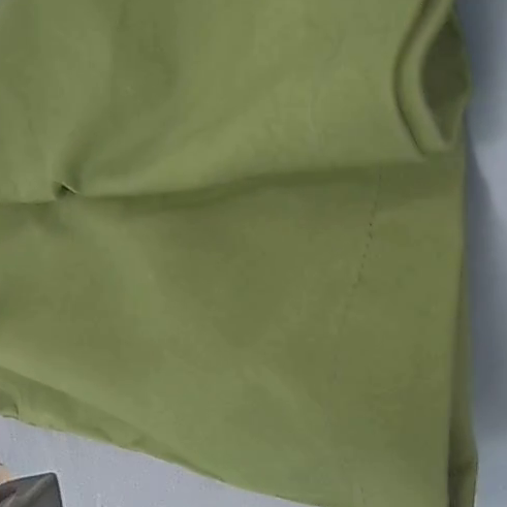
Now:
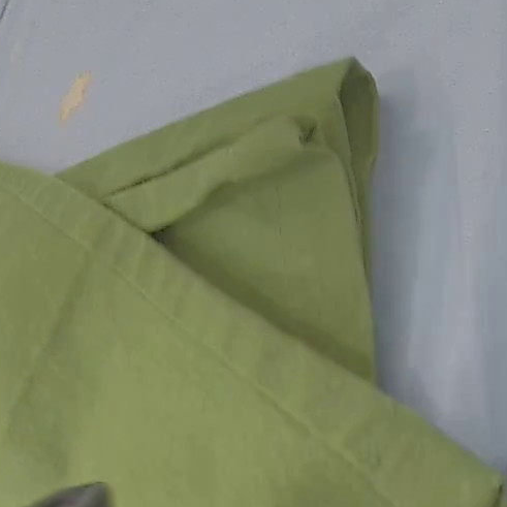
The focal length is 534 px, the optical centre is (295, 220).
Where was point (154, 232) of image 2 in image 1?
out of view
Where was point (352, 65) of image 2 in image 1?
out of view
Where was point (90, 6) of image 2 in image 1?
out of view
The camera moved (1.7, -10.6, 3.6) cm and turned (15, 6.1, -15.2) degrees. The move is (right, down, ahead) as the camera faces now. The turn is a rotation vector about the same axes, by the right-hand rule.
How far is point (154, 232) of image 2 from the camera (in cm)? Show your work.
Same point in image 1: out of view, so can't triangulate
Depth: about 15.9 cm
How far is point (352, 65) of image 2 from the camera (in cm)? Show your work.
Same point in image 1: out of view, so can't triangulate
Depth: about 13.2 cm
